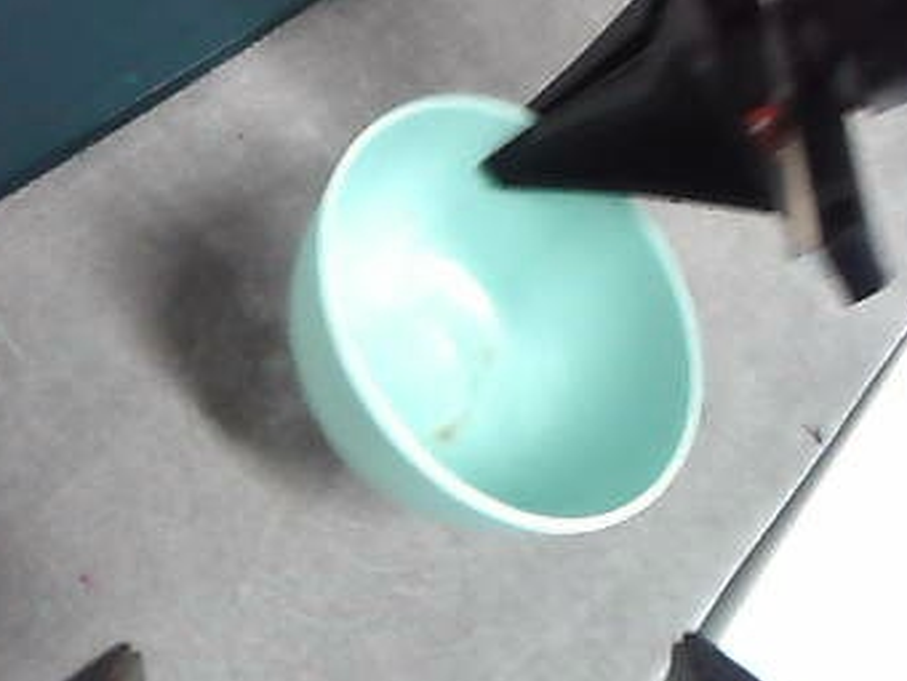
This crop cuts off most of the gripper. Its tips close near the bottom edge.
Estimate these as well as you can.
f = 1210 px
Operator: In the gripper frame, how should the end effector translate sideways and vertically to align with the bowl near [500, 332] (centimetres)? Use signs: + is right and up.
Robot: 2.7, -4.8
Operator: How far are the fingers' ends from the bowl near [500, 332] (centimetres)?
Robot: 26.6
